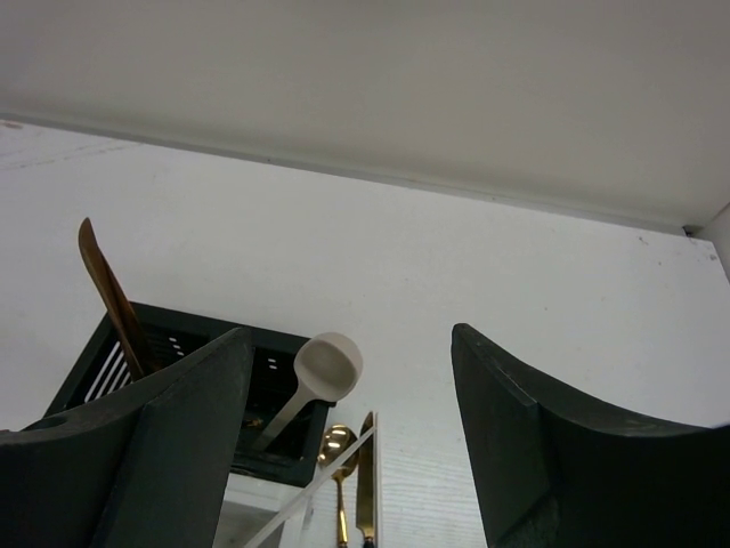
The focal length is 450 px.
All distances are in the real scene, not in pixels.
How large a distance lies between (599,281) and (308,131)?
0.44m

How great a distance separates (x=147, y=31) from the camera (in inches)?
21.53

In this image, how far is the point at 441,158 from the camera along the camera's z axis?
646 mm

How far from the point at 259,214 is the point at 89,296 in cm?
21.9

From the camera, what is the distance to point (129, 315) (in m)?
0.34

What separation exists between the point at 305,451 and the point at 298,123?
47.1 centimetres

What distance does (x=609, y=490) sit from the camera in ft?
0.18

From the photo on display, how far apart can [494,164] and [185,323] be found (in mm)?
480

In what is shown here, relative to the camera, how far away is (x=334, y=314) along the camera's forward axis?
0.52 meters

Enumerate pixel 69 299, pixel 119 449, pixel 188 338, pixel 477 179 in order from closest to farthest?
1. pixel 119 449
2. pixel 188 338
3. pixel 69 299
4. pixel 477 179

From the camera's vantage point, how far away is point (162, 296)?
19.93 inches

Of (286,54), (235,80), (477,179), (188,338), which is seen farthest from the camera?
(477,179)

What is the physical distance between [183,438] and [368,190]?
1.870 ft

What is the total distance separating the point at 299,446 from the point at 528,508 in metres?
0.26

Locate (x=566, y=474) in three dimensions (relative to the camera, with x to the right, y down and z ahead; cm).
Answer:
(2.8, 2.8, 6.3)

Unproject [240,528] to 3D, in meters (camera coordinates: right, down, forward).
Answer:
(-0.084, 0.166, 0.296)

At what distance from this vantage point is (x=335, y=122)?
2.036 feet

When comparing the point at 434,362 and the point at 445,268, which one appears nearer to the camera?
the point at 434,362

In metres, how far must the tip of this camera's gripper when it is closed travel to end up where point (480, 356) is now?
0.05

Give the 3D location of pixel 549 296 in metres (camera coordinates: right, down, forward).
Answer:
(0.227, 0.024, 0.562)

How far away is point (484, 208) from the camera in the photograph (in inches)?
25.26

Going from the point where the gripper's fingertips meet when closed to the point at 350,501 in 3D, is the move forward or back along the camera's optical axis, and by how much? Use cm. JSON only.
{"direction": "forward", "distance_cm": 25.3}

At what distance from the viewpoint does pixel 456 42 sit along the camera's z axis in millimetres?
510

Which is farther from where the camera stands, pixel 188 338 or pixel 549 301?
pixel 549 301

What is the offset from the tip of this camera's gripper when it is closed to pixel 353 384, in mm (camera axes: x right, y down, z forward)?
(-4, 52, 153)

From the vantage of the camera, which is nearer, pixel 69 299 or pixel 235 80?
pixel 69 299

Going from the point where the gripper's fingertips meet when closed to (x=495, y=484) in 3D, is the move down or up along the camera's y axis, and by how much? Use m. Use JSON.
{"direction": "down", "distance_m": 0.027}
